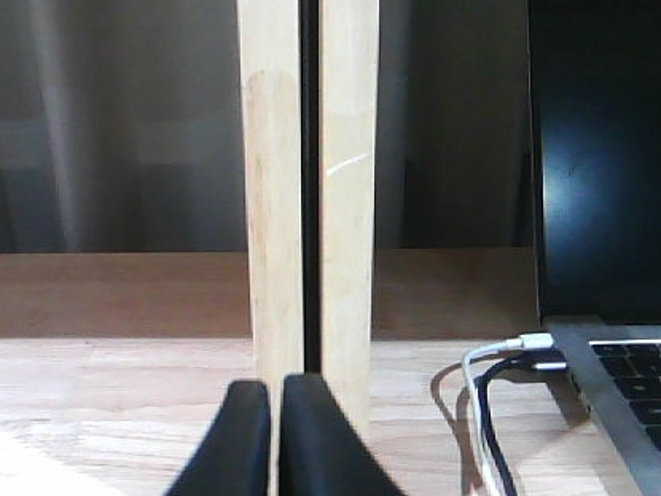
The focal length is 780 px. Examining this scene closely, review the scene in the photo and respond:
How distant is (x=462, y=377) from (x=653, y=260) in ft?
0.458

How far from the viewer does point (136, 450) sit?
15.14 inches

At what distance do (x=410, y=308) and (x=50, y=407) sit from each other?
0.232m

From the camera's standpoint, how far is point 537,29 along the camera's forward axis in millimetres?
489

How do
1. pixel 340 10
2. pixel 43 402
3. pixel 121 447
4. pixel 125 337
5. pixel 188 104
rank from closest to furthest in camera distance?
pixel 340 10, pixel 121 447, pixel 43 402, pixel 125 337, pixel 188 104

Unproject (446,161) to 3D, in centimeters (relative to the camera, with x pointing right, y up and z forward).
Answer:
(9.4, 7.0, 64.9)

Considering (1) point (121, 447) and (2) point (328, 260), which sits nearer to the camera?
(2) point (328, 260)

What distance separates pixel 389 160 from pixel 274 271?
386mm

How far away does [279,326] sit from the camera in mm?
279

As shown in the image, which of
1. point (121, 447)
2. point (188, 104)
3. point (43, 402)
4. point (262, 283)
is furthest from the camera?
point (188, 104)

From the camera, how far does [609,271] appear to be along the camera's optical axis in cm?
48.6

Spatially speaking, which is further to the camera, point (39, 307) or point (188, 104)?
point (188, 104)

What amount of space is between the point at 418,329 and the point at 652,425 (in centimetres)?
14.7

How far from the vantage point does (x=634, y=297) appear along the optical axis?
0.486m

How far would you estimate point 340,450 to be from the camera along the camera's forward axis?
9.4 cm

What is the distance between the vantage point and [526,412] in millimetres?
423

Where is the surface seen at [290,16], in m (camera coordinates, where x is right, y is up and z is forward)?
(-0.012, 0.069, 0.235)

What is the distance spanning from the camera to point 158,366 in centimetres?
45.5

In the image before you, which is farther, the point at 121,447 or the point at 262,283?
the point at 121,447

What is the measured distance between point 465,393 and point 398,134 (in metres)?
0.261

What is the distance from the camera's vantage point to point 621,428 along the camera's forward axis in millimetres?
389

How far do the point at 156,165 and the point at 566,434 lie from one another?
0.390m

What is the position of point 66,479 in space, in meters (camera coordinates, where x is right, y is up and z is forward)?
(-0.124, -0.108, 0.366)
